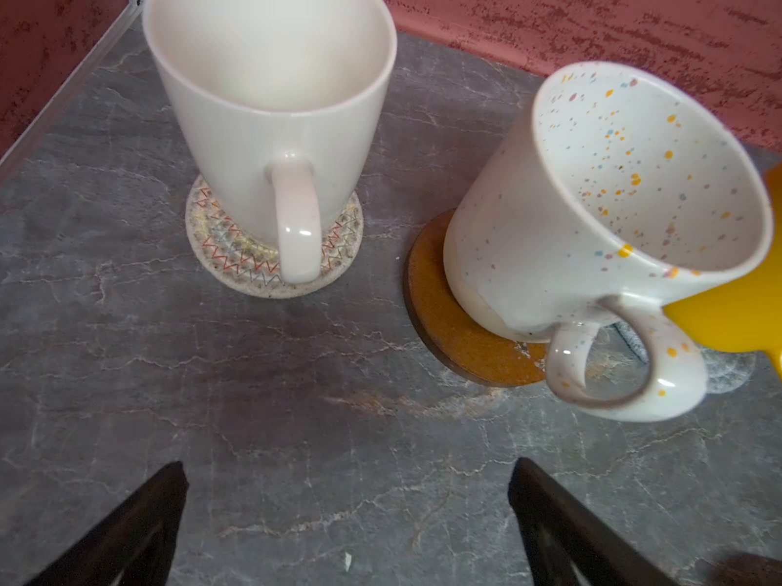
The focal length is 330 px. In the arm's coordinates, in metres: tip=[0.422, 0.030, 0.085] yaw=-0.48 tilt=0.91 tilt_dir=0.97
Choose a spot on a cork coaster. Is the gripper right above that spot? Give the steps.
Cork coaster: pixel (486, 359)
Where the gripper would land: (325, 467)
Error right in the image ≈ 0.086 m
Error up in the image ≈ 0.049 m
Image right, in the arm's axes = (cos(yaw), sin(yaw)) = (cos(-0.48), sin(-0.48)) = (0.887, -0.462)
Image up, in the arm's axes = (-sin(yaw), cos(yaw)) = (0.462, 0.887)
Move = error right * image right + error up * image up = 0.086 * (0.887, -0.462) + 0.049 * (0.462, 0.887) = (0.099, 0.004) m
New position = tip + move = (0.422, 0.030) + (0.099, 0.004) = (0.521, 0.034) m
Length of the move = sqrt(0.099^2 + 0.004^2) = 0.099 m
Lined up (within 0.02 m)? 0.099 >= 0.02, so no
